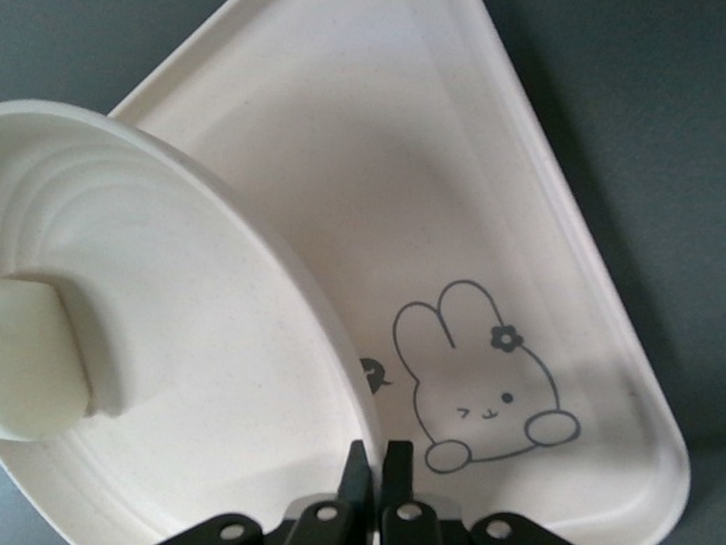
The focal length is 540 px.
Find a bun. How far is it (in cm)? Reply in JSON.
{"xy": [17, 357], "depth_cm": 18.5}
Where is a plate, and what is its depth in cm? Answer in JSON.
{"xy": [222, 415], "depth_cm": 19.0}
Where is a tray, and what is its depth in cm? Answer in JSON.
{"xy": [543, 231], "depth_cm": 16.4}
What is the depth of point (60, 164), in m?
0.168
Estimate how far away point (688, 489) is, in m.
0.161
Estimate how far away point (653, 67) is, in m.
0.147
